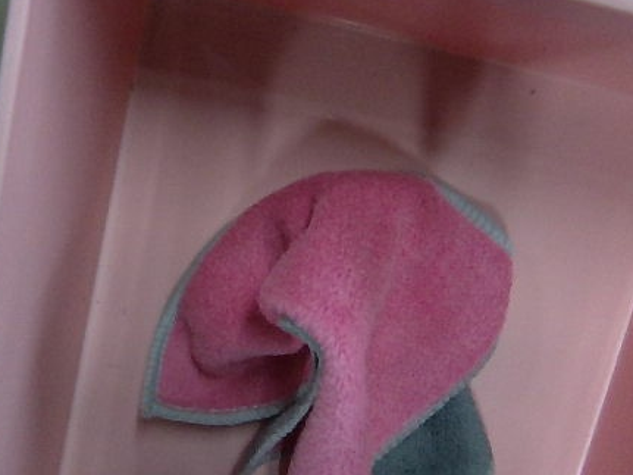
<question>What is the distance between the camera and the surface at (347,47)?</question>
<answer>259 millimeters</answer>
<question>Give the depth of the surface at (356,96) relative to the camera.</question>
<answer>263 millimeters</answer>
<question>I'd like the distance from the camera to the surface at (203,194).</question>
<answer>269 millimeters</answer>
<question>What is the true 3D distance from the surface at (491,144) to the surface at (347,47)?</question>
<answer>70 millimeters</answer>
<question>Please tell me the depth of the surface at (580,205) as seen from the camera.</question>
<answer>279 millimeters</answer>
